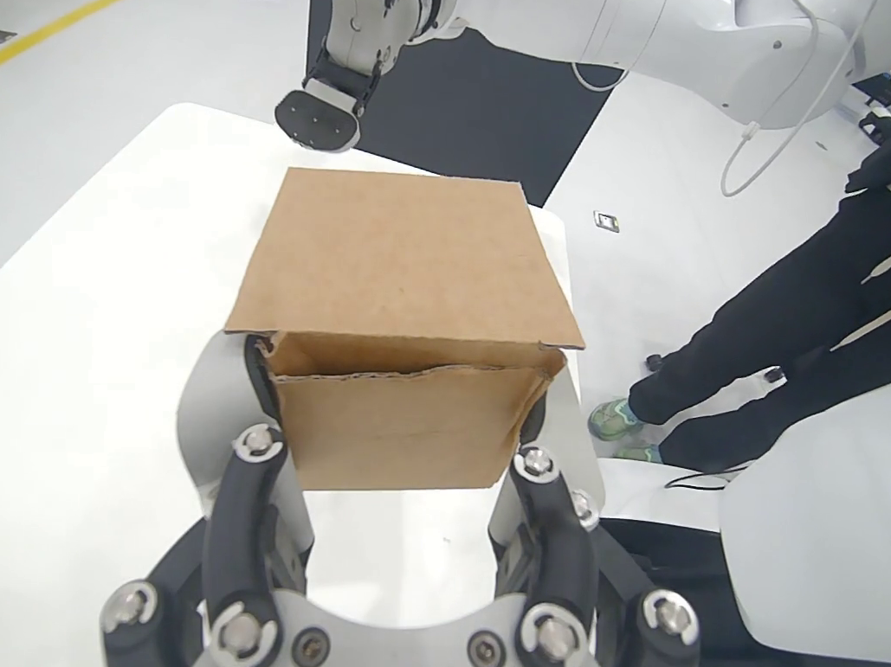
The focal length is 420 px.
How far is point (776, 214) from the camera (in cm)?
251.8
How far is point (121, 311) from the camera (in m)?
0.383
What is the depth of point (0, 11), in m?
1.798
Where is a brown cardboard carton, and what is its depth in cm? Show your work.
Location: (409, 306)
Edge pixels: (227, 325), (581, 340)
Apparent size = √((581 - 227)² + (340 - 325)²) = 354 px
Physical size ≈ 8.3 cm
Depth = focal length · physical size / apparent size = 420 · 8.3 / 354 = 9.8 cm
